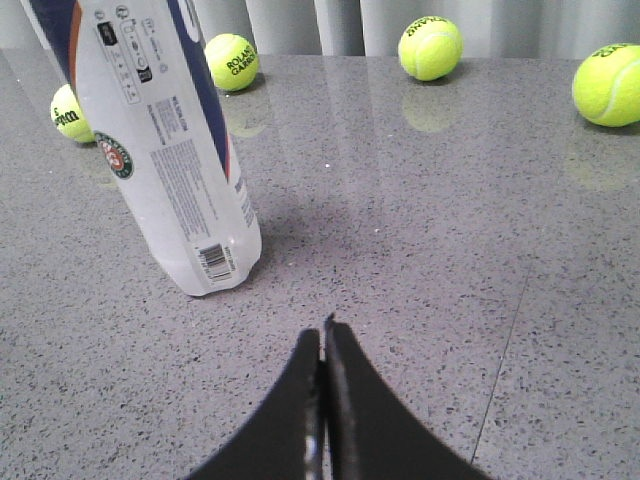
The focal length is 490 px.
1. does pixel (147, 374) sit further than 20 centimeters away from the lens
yes
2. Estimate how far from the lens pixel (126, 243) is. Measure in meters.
about 0.406 meters
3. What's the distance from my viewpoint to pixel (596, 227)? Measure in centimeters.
about 33.2 centimeters
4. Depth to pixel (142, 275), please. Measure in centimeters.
about 37.1 centimeters
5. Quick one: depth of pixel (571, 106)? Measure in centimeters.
about 45.8 centimeters
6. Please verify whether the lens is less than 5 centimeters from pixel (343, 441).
no
